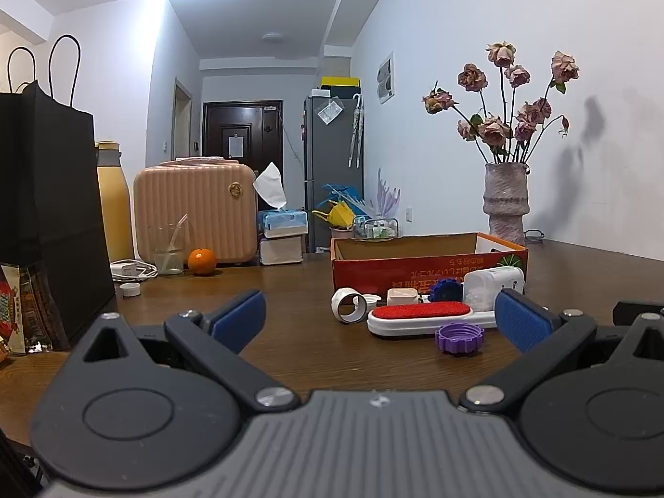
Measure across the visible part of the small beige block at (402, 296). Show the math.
Physical size ≈ 4.3 cm
Edge pixels: (386, 297), (419, 295)
Size in pixels = √((419 - 386)² + (297 - 295)²) = 33 px
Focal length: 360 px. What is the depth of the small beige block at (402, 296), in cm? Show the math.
Distance from the camera = focal length × physical size / size in pixels = 360 × 4.3 / 33 = 46.9 cm
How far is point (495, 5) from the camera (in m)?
1.272
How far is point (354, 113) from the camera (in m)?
3.477
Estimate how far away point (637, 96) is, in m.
0.707
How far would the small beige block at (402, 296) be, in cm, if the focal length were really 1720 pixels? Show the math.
Distance from the camera = focal length × physical size / size in pixels = 1720 × 4.3 / 33 = 224.1 cm
